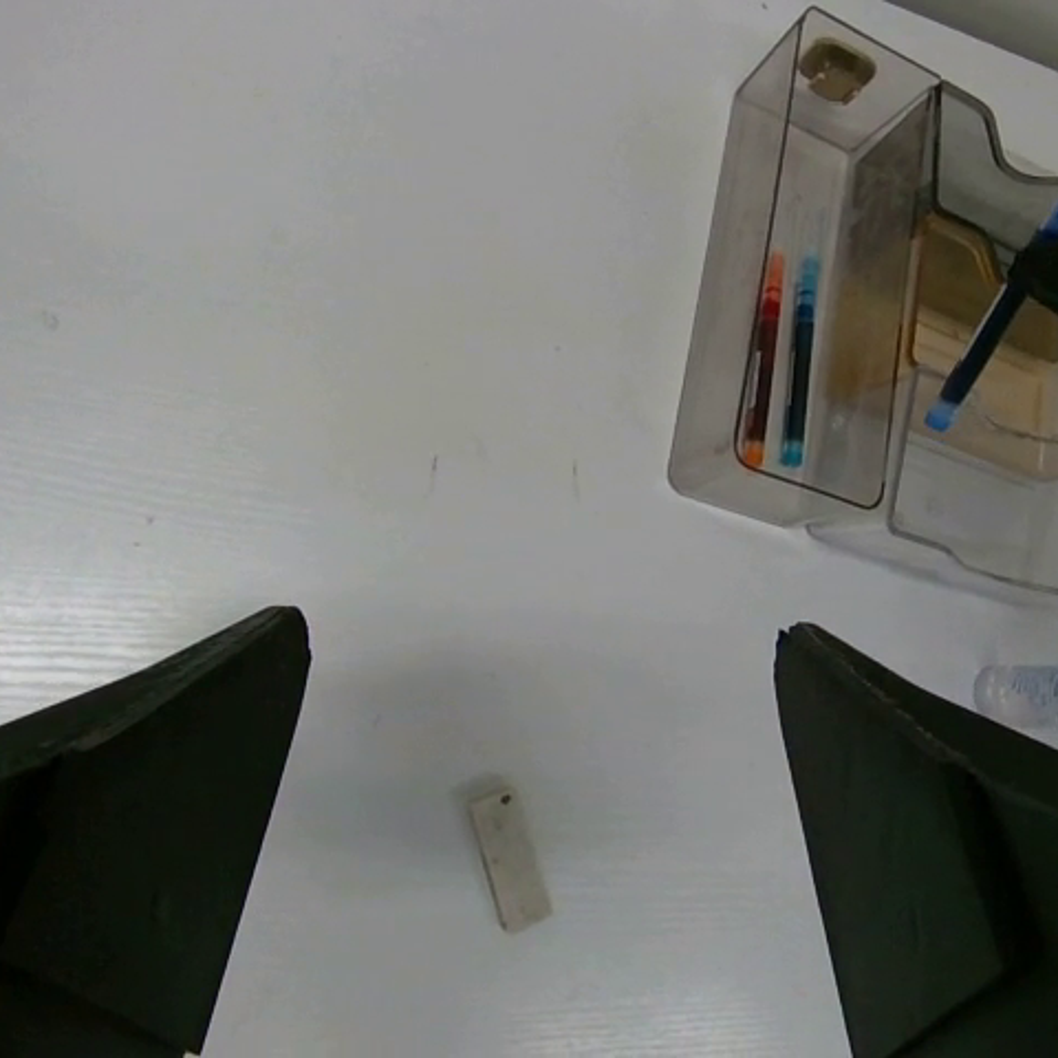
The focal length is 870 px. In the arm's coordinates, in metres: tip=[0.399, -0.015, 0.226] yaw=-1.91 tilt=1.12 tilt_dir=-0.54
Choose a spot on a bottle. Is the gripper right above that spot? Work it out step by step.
Bottle: at (1023, 695)
Spot straight below the gripper: (353, 676)
Offset right in the image ≈ 0.327 m
Offset up in the image ≈ -0.003 m
Image right, in the arm's axes = (cos(yaw), sin(yaw)) = (cos(-1.91), sin(-1.91)) = (-0.333, -0.943)
Image up, in the arm's axes = (-sin(yaw), cos(yaw)) = (0.943, -0.333)
Move = offset right * image right + offset up * image up = 0.327 * (-0.333, -0.943) + (-0.003) * (0.943, -0.333) = (-0.112, -0.307) m
Goal = tip + move = (0.399, -0.015) + (-0.112, -0.307) = (0.287, -0.322) m
Distance to move = sqrt((-0.112)^2 + (-0.307)^2) = 0.327 m
Lined up (within 0.02 m)? 0.327 >= 0.02, so no
